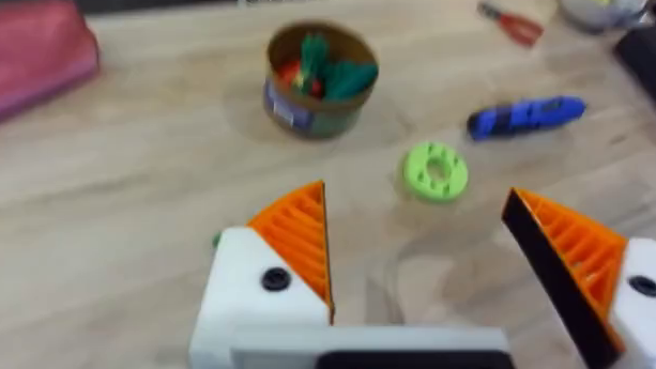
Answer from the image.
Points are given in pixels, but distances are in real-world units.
Going straight from point (287, 156) to point (589, 187) covers 46.4 centimetres.
In this image, the depth of point (396, 168) is roughly 54.2 centimetres.
From the viewpoint of this photo, point (530, 135) is 62.3 centimetres away.
